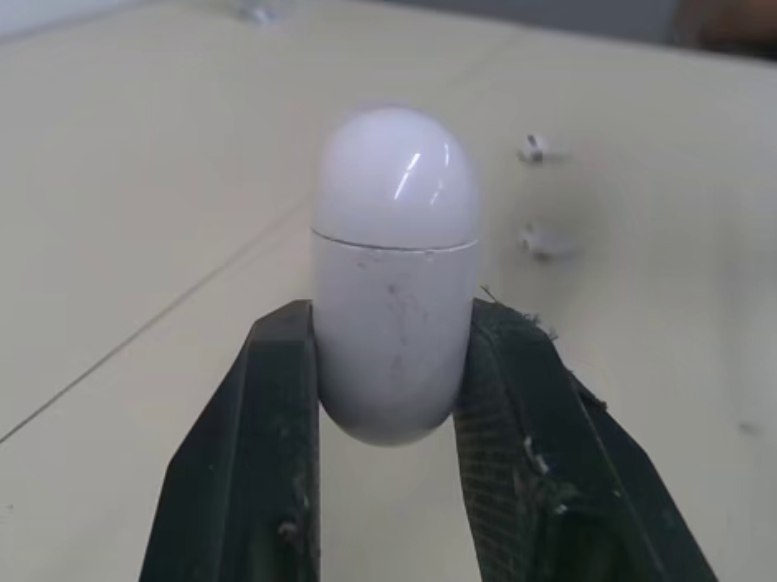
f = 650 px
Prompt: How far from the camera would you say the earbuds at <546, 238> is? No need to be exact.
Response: The depth of the earbuds at <546, 238> is 32cm.

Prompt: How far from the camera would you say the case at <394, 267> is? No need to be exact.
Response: The depth of the case at <394, 267> is 7cm.

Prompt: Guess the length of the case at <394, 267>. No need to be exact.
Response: A ruler laid along the case at <394, 267> would read about 4cm.

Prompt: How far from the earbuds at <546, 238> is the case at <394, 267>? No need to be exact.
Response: The actual distance between the case at <394, 267> and the earbuds at <546, 238> is close to 27cm.

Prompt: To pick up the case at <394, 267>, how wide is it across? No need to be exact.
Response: To grasp the case at <394, 267>, the gripper must open about 2cm.

